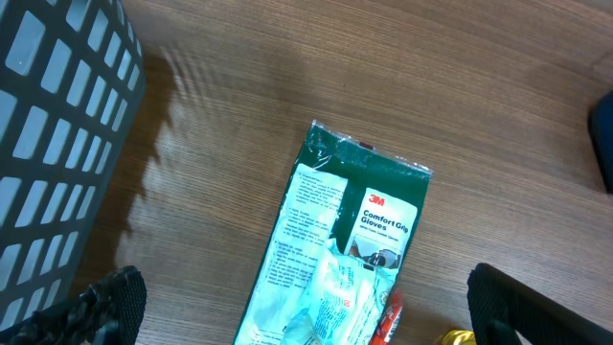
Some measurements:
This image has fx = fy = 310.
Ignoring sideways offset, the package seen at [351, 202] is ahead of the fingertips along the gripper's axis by 7.3 inches.
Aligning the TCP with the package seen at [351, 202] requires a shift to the right.
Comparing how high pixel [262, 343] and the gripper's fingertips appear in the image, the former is lower.
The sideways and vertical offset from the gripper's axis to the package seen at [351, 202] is 1.7 inches right and 3.4 inches down.
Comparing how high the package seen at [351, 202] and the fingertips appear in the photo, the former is higher.
